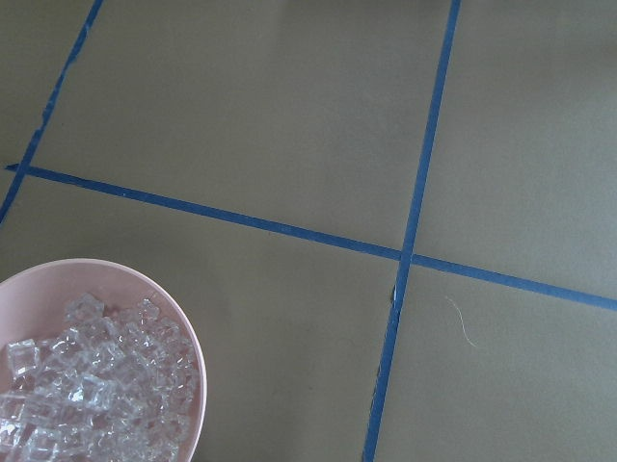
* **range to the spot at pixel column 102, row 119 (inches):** 18.7
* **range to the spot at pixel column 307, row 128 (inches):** 18.5
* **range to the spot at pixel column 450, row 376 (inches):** 15.9
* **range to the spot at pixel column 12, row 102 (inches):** 19.0
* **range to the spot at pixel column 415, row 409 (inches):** 15.6
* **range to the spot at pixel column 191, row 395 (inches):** 14.3
